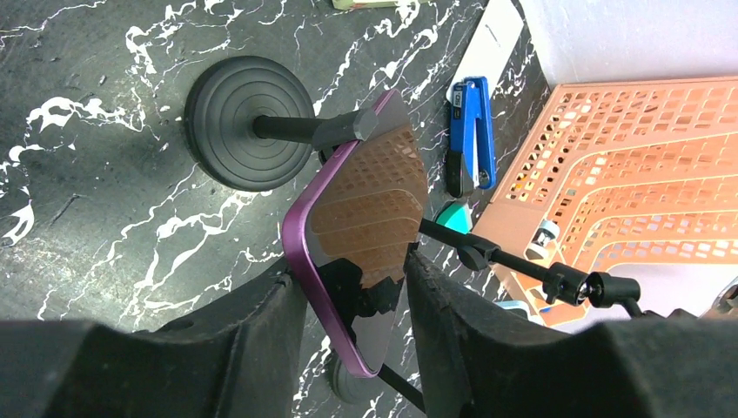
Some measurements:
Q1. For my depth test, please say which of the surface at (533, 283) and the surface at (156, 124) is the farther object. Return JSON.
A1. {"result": "surface at (533, 283)"}

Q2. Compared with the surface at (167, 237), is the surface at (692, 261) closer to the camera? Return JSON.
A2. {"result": false}

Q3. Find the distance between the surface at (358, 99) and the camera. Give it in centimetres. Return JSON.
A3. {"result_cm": 38.8}

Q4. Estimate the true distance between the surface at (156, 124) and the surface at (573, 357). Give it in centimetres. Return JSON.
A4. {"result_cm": 30.8}

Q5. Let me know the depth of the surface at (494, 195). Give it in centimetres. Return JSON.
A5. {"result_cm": 58.3}

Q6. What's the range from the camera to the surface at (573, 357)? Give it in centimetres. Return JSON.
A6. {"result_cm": 3.8}

